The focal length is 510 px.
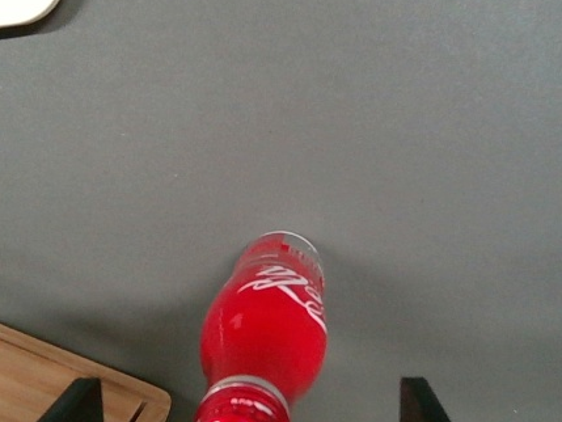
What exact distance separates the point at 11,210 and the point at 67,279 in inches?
2.21

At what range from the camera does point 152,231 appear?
31.5cm

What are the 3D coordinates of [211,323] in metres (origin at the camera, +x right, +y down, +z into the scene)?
(-0.028, 0.045, 0.203)

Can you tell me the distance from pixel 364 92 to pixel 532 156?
0.352ft

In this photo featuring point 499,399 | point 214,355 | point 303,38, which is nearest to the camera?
point 214,355

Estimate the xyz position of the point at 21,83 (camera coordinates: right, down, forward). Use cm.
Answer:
(-15.8, -7.8, 30.5)

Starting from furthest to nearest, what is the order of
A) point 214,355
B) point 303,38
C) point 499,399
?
point 499,399, point 303,38, point 214,355

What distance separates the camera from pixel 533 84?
0.968 ft

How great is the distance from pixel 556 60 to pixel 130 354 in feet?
1.040

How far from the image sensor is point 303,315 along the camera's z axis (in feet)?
0.652

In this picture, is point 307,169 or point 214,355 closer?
point 214,355

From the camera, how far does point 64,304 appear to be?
1.062 feet

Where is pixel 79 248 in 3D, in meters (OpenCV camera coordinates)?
(-0.128, 0.024, 0.318)

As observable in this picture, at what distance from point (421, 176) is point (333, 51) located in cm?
9.1

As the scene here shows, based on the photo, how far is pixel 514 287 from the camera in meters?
0.312

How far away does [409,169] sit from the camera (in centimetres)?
30.4

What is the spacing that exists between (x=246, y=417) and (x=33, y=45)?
0.870 feet

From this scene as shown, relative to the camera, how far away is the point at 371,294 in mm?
316

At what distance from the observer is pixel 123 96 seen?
0.304 m

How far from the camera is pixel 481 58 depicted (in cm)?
29.4

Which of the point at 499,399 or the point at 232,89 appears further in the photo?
the point at 499,399

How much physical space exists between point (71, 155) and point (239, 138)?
105 millimetres

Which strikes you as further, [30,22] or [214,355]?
[30,22]
